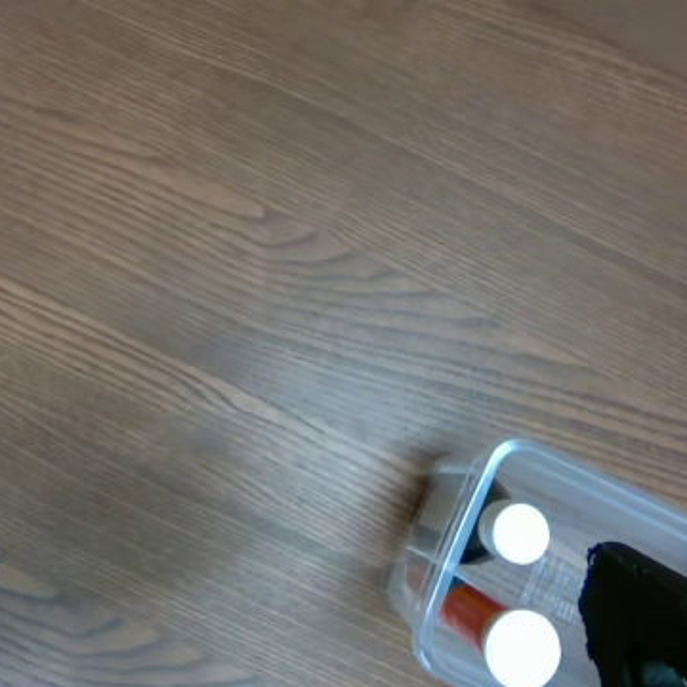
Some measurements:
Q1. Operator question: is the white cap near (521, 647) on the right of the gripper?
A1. yes

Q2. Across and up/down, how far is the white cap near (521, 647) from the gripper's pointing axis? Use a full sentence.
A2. The in-plane displacement from the gripper axis to the white cap near (521, 647) amounts to 10.7 centimeters right and 17.1 centimeters down.

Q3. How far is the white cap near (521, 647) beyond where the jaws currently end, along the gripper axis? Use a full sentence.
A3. The along-axis distance from the fingertips to the white cap near (521, 647) works out to 11.8 centimeters.

